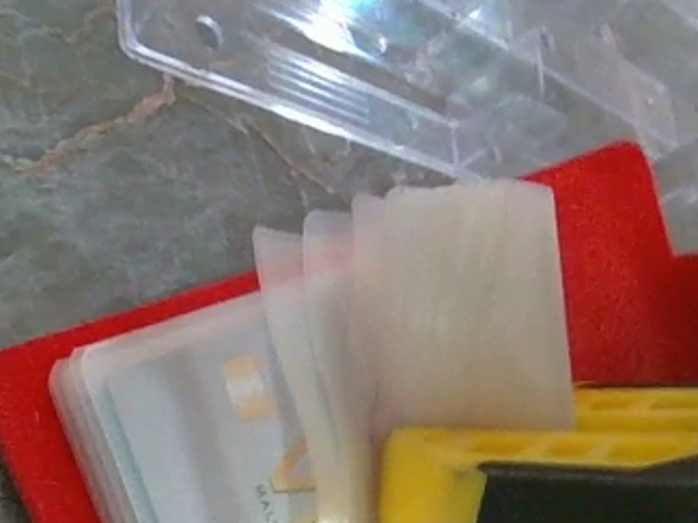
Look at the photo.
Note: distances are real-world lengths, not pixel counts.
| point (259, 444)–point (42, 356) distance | 1.6 inches. |
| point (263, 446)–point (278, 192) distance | 2.3 inches. |
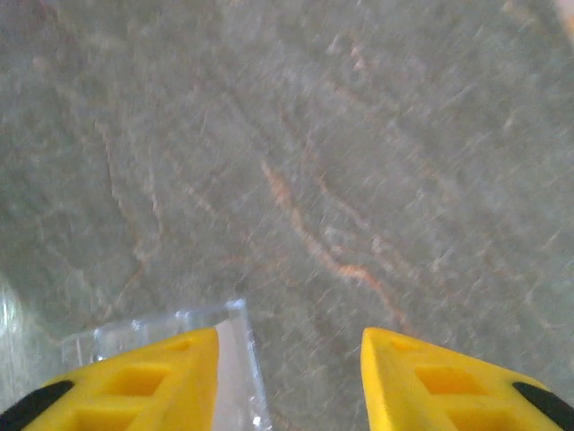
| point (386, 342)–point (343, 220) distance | 7.0 inches. |
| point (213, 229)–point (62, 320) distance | 4.2 inches. |
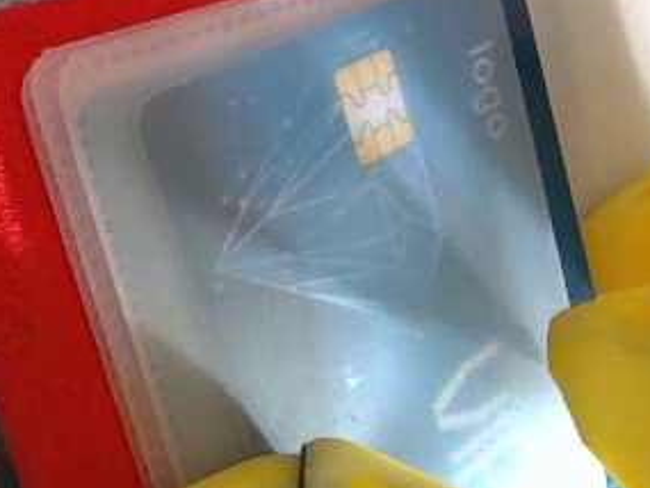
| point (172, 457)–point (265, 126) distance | 1.3 inches. |
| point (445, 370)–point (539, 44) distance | 1.7 inches. |
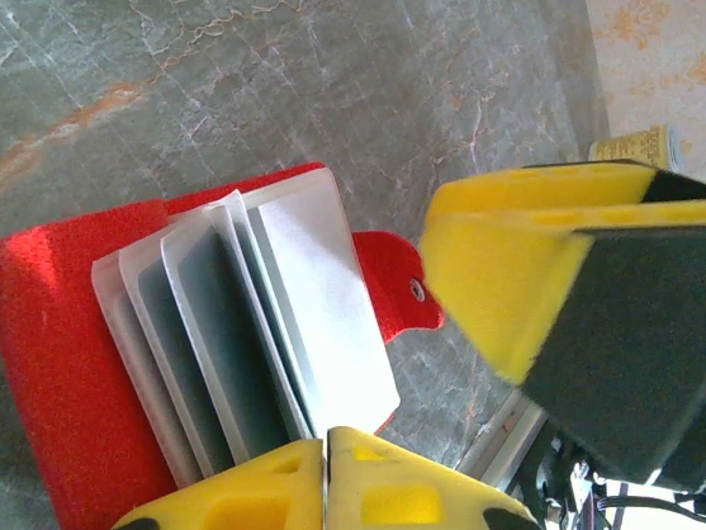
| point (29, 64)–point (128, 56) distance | 1.0 inches. |
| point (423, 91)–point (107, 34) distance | 6.4 inches. |
